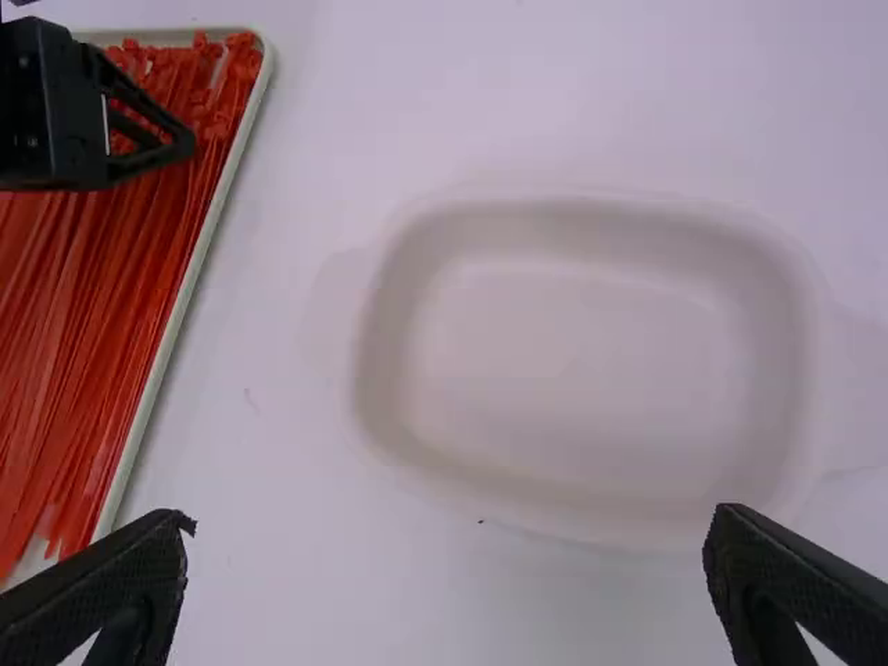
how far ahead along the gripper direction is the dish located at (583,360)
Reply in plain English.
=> Something like 159 mm.
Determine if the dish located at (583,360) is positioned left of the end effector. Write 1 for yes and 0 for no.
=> 0
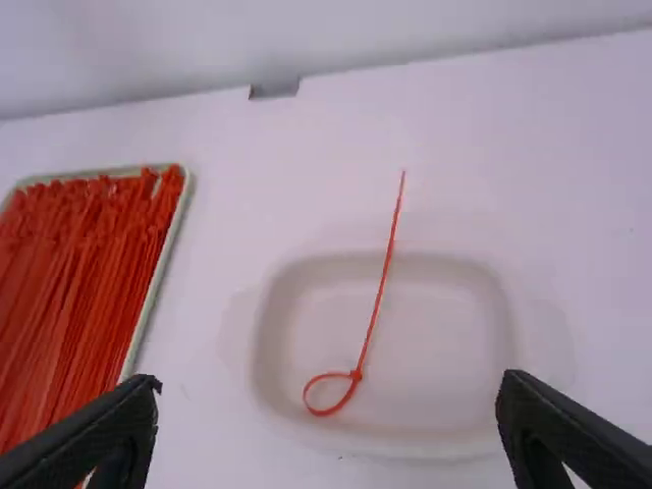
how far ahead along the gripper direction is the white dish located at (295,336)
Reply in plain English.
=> Something like 194 mm.
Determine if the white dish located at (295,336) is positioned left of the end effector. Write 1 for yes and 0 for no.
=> 1
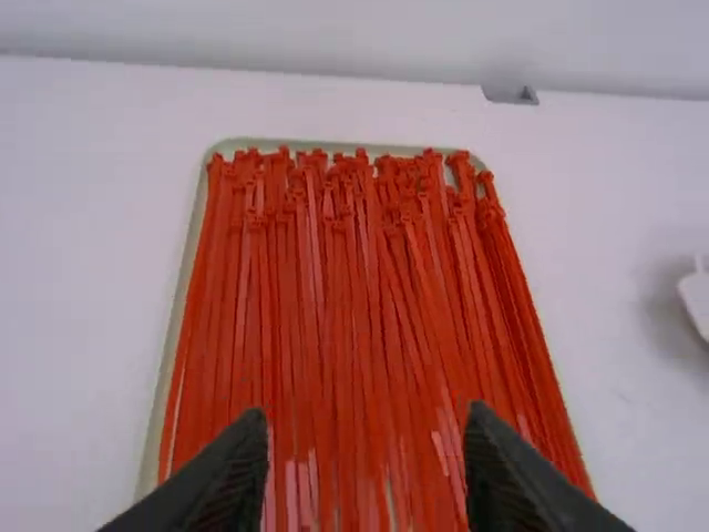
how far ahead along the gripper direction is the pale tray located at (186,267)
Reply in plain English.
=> Something like 214 mm.
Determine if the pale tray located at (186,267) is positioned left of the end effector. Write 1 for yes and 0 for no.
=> 1
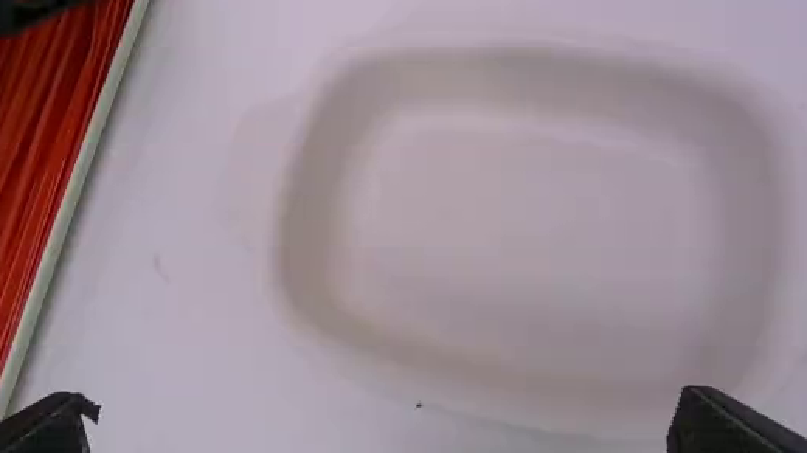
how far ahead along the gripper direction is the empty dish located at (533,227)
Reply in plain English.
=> Something like 158 mm.
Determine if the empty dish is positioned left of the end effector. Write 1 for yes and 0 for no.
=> 0
